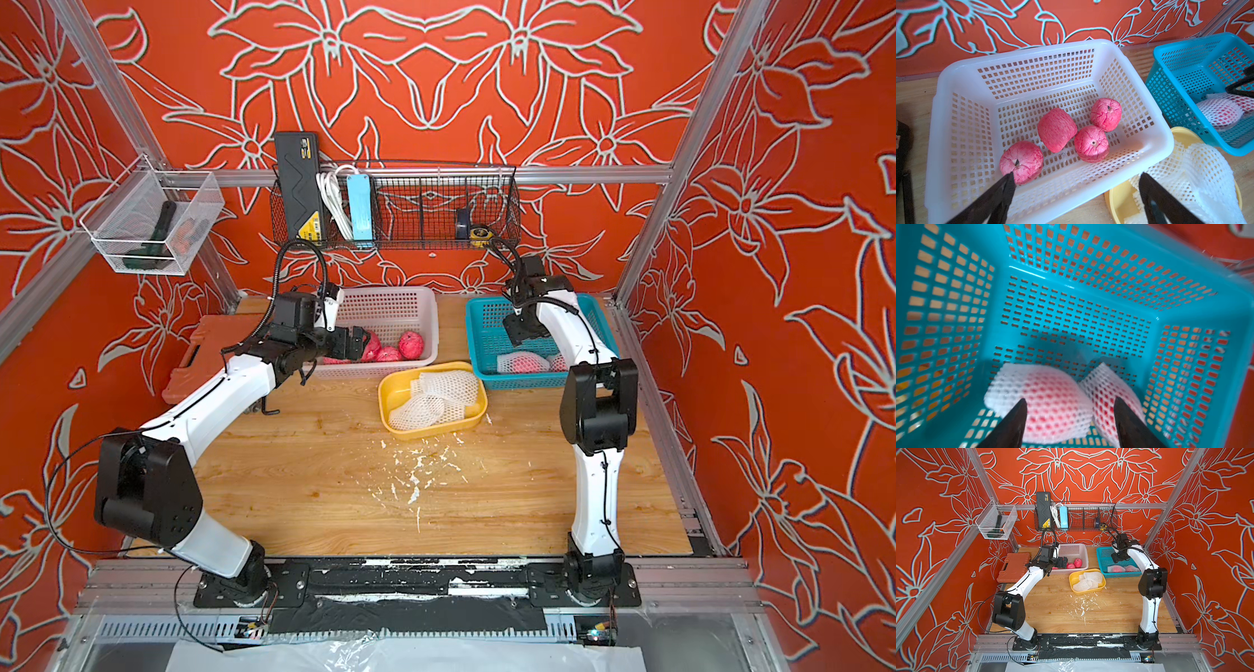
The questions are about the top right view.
1. Where is the white basket at 1031,52 relative to my fingertips, in my own frame?
A: right by 93 millimeters / up by 68 millimeters / forward by 214 millimeters B: left by 93 millimeters / down by 68 millimeters / forward by 214 millimeters C: left by 93 millimeters / up by 68 millimeters / forward by 214 millimeters D: right by 93 millimeters / down by 68 millimeters / forward by 214 millimeters
C
